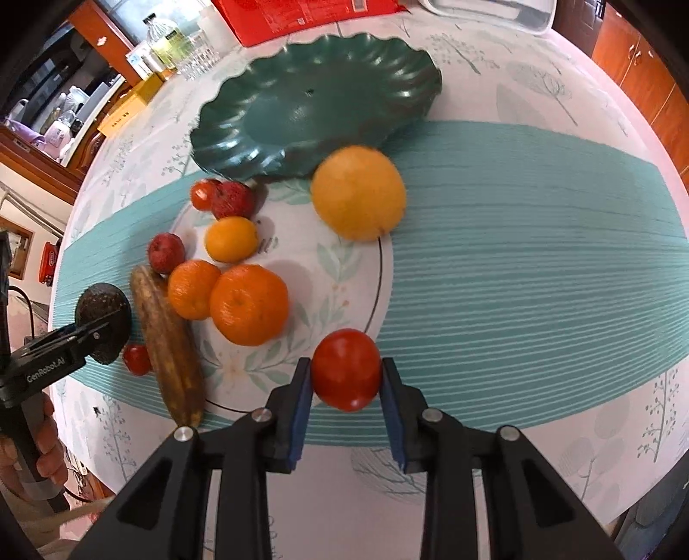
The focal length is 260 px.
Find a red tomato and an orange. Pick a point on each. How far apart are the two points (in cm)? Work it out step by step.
Red tomato: pixel (345, 364), depth ≈ 10.2 cm
Orange: pixel (249, 302), depth ≈ 12.9 cm
Gap across the image ≈ 5.5 cm
Depth gap = 12.9 - 10.2 = 2.7 cm
Straight-line distance = √(gap across the image² + depth gap²) = √(5.5² + 2.7²) = 6.1 cm
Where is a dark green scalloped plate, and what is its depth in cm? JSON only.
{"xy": [333, 92], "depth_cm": 19.1}
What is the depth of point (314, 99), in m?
0.193
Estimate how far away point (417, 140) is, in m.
0.170
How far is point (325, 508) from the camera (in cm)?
12.8
